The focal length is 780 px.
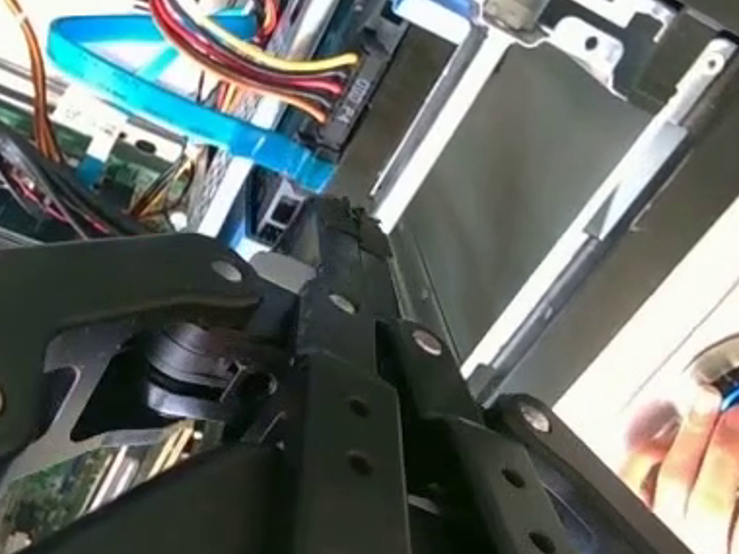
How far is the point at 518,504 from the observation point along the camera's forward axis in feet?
0.293

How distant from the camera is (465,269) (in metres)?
0.287

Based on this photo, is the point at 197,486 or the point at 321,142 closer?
the point at 197,486

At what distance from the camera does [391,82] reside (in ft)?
0.603

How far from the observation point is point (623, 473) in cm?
48.8

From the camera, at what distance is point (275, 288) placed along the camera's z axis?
0.124 m

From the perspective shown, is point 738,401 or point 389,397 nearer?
point 389,397

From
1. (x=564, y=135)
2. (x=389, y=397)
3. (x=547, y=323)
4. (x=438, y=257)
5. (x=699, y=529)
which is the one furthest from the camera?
(x=699, y=529)

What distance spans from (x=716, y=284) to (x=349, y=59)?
0.322 m

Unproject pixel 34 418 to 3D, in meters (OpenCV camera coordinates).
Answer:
(-0.032, 0.013, 0.069)

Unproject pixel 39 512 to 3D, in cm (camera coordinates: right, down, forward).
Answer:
(-19.1, 13.7, 42.7)

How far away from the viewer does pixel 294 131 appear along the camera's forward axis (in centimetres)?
19.0

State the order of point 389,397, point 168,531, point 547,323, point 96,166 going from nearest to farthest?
point 168,531
point 389,397
point 547,323
point 96,166

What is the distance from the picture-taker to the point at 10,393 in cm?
7.0

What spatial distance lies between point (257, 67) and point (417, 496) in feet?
0.370

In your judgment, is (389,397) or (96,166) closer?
(389,397)

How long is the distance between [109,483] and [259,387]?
253mm

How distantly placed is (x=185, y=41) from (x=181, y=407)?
104 millimetres

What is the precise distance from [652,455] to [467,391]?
380mm

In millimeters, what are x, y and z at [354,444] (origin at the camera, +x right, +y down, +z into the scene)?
(-2, 18, 84)

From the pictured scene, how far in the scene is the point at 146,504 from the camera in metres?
0.071

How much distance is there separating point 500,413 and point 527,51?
0.697 ft

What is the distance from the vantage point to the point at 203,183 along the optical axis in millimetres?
248
